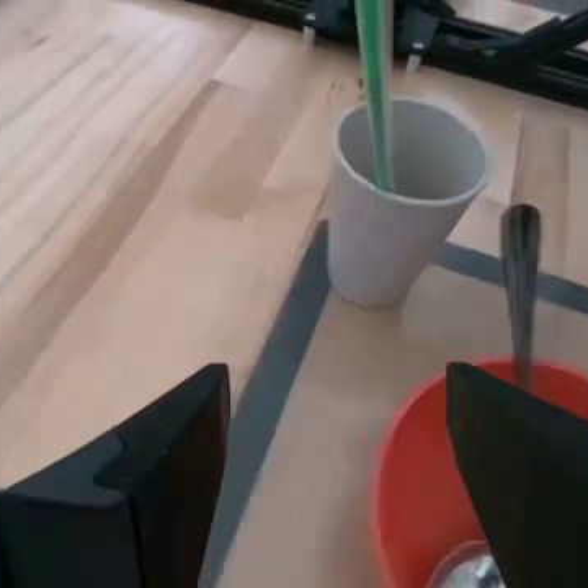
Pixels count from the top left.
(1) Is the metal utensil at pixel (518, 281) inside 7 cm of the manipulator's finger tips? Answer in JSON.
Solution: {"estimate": false}
